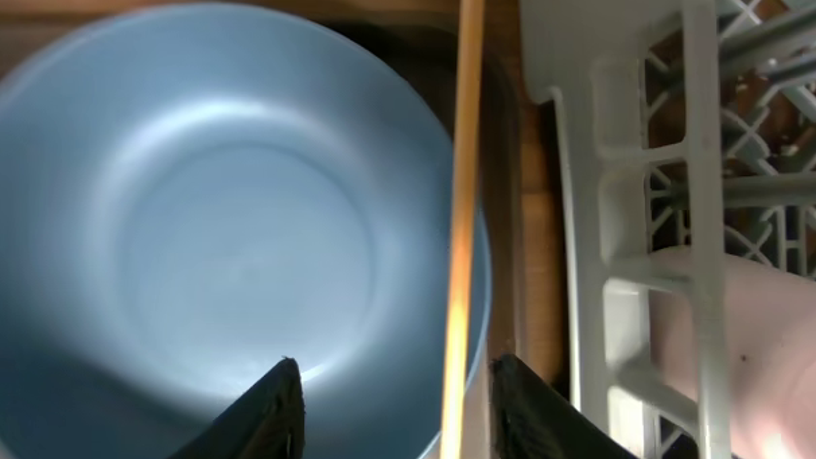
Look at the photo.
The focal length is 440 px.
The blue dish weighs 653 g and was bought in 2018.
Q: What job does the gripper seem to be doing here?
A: It seems to be moving a thin wooden stick, perhaps while tidying dishes.
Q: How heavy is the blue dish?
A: 653 g
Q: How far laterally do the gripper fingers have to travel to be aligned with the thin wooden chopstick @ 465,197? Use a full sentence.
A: To line the gripper up with the thin wooden chopstick @ 465,197, it needs to move 26 millimeters to the right.
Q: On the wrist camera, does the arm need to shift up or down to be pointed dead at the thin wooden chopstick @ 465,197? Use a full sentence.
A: In this camera frame, the fingers aim at the thin wooden chopstick @ 465,197 once they move up.
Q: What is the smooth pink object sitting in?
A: a pale grey slotted rack
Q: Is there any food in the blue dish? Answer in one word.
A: No
